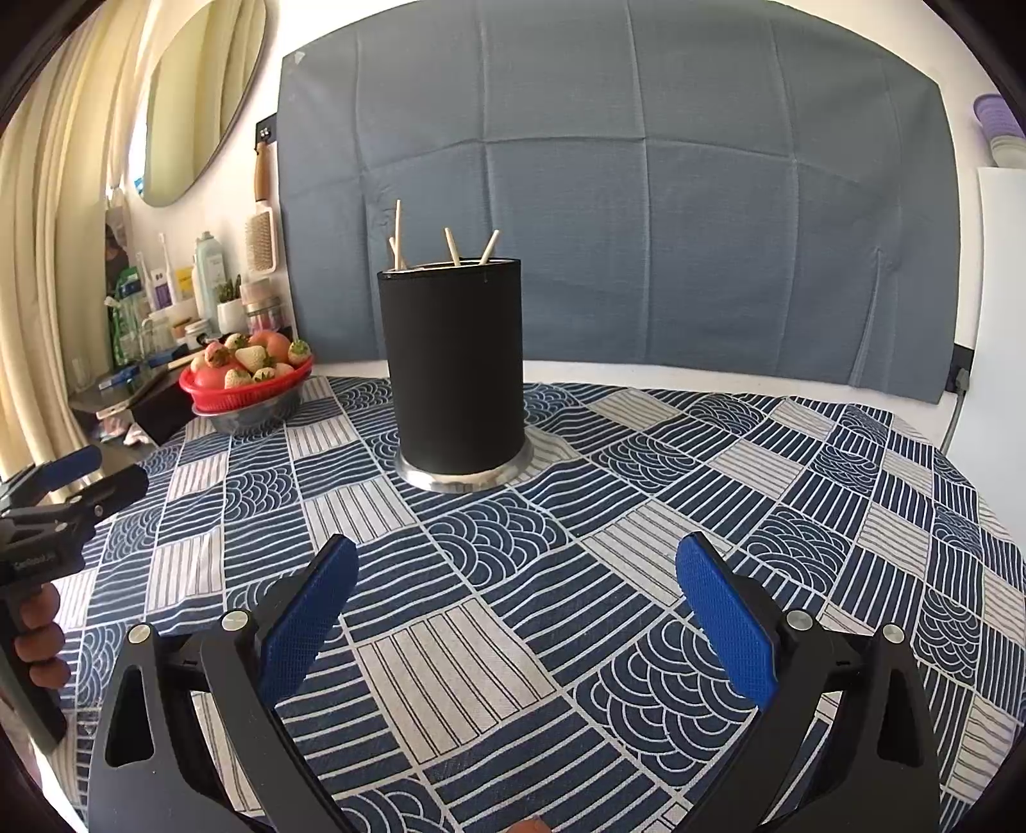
What's the black utensil holder at (x=455, y=371)'s width, in centimeters? Just the number.
9.7
Estimate the distance from the camera to the black utensil holder at (x=455, y=371). Answer in centimeters. Just the number.
26.1
